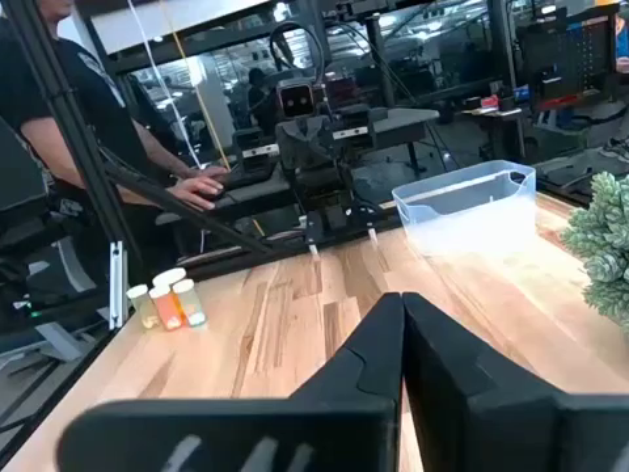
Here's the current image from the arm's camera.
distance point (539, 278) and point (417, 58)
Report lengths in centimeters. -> Around 337.0 centimeters
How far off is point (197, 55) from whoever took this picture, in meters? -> Around 3.544 meters
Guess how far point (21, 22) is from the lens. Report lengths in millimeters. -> Around 656 millimeters
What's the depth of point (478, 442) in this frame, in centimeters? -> Around 5.1 centimeters
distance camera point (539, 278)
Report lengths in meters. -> Around 0.453 meters
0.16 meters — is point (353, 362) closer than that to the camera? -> Yes
